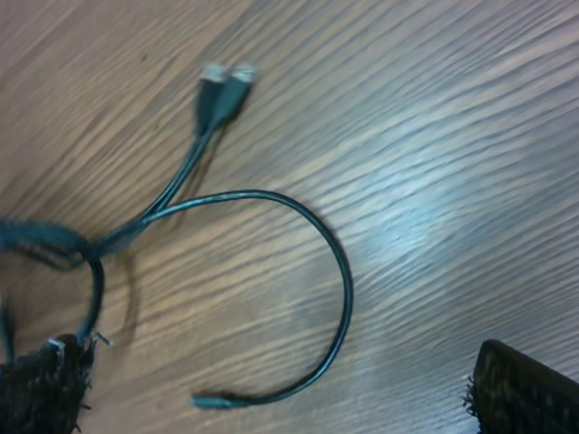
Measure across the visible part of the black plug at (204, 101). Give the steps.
True size ~ 4.5 cm
Endpoints: (195, 127), (219, 64)
Apparent size = sqrt((219 - 195)**2 + (127 - 64)**2) = 67 px
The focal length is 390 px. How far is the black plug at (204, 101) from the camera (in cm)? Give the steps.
Depth = focal length * true size / apparent size = 390 * 4.5 / 67 = 26.2 cm
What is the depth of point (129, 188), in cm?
28.3
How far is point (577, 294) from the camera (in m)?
0.186
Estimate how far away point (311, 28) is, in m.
0.242
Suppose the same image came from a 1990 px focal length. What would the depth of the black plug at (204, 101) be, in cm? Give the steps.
Depth = focal length * true size / apparent size = 1990 * 4.5 / 67 = 133.7 cm
